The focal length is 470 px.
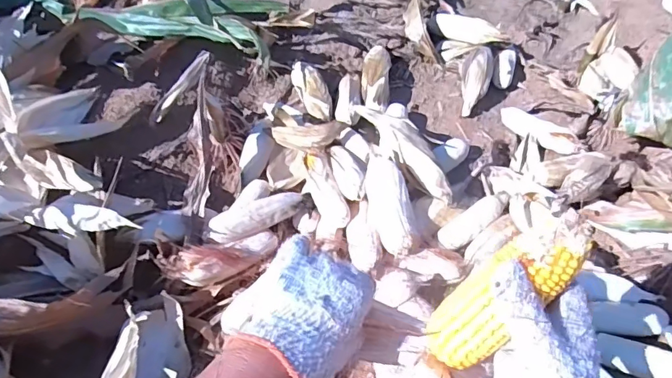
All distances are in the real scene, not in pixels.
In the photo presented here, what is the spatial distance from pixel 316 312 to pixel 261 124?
739 mm

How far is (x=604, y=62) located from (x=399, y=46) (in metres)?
0.51

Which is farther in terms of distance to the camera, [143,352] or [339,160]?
[339,160]

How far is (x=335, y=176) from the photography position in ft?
3.00

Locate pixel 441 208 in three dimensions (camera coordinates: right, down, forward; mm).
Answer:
(206, 38, 920)

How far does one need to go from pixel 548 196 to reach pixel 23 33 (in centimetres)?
116.4

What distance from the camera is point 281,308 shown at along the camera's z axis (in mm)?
345

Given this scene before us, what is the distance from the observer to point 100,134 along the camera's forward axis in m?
0.93

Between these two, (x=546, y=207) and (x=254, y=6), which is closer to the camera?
(x=546, y=207)

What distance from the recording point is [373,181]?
2.912 feet

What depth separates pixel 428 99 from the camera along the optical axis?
1.19m

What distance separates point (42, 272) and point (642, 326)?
0.99 meters

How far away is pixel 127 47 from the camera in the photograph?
1.14 m

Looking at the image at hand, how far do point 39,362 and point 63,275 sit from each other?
0.13 metres

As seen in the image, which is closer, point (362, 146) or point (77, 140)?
point (77, 140)

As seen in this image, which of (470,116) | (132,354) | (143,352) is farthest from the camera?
(470,116)

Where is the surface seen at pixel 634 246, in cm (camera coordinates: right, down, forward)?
(58.5, 11.3, 92.3)

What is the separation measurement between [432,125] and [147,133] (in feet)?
2.14

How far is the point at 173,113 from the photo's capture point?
3.304 feet

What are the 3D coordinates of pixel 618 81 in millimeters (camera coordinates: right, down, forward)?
(671, -256, 1119)

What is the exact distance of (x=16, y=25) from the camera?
3.369 ft

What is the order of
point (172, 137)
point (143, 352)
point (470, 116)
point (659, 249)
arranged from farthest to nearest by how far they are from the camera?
point (470, 116) → point (172, 137) → point (659, 249) → point (143, 352)

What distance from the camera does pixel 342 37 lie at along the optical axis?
1.30 m
